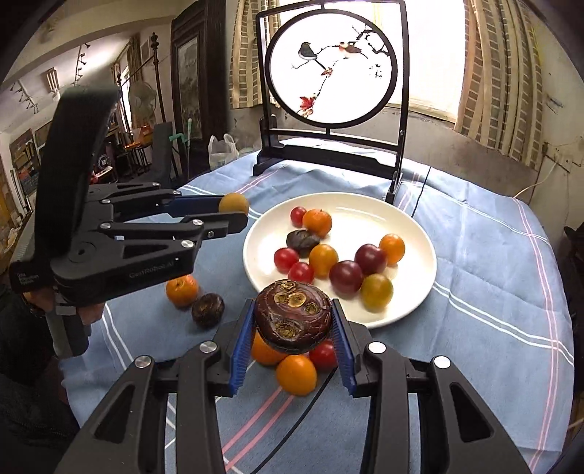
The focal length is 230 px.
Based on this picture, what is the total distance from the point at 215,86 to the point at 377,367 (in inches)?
67.63

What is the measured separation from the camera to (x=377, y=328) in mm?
214

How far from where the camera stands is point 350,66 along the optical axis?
0.336 m

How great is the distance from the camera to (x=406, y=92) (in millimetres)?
309

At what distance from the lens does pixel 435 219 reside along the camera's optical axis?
369mm

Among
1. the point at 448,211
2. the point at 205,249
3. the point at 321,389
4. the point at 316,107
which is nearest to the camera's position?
the point at 321,389

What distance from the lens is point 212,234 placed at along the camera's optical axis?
0.147 m

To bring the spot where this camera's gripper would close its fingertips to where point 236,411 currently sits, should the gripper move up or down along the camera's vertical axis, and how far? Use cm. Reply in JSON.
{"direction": "down", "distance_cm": 11.1}

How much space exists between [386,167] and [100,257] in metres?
0.497

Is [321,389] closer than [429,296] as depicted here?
Yes

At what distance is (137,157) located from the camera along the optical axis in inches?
106.45

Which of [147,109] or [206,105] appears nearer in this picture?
[206,105]

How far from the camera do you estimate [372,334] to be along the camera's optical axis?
20.9 centimetres

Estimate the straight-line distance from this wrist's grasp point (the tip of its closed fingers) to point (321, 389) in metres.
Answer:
0.107

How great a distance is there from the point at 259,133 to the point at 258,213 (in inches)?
46.38

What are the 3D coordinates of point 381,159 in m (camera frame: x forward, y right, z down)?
(0.574, 0.254, -0.255)

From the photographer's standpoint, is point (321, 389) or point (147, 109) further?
point (147, 109)

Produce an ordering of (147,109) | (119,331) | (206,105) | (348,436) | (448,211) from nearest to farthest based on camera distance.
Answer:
(348,436)
(119,331)
(448,211)
(206,105)
(147,109)

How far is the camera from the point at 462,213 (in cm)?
38.2

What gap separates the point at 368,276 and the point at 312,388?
0.127 meters

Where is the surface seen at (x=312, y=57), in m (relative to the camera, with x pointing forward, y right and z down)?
(0.351, 0.041, -0.410)

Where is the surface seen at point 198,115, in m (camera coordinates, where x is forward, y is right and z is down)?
(1.341, -0.698, -0.982)

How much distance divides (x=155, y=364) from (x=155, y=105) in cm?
250.4

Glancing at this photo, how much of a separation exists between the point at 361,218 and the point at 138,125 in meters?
3.365

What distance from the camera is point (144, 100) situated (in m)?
1.480

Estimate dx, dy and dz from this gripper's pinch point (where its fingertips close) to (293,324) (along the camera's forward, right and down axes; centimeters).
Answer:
(-2.7, -0.1, 0.0)

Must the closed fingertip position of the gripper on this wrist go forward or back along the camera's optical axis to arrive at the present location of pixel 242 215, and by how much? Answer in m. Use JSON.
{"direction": "forward", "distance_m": 0.041}
